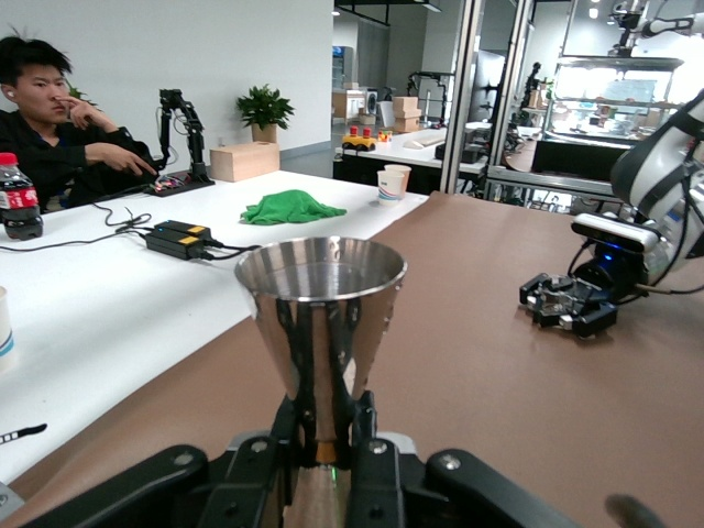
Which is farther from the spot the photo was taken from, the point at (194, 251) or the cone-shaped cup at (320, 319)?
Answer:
The point at (194, 251).
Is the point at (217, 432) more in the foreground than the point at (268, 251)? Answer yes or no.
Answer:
No.
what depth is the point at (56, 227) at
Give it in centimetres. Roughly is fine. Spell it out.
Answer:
Eighty-eight centimetres.
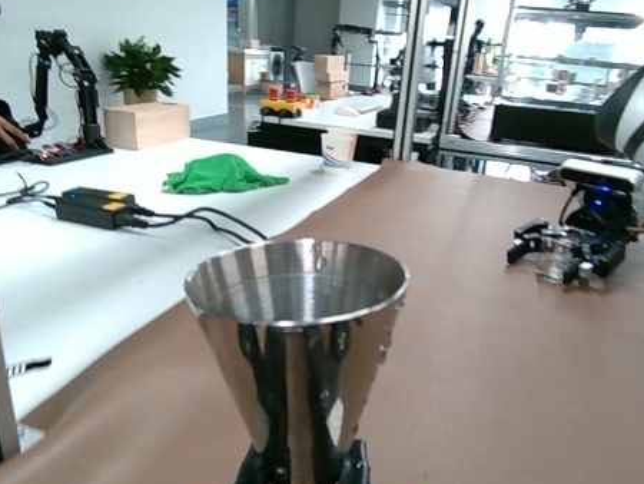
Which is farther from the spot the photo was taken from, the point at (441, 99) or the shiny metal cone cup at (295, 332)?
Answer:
The point at (441, 99).
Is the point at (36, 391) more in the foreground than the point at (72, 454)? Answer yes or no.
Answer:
No.
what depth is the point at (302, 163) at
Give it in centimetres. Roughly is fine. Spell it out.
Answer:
One hundred thirty-seven centimetres.
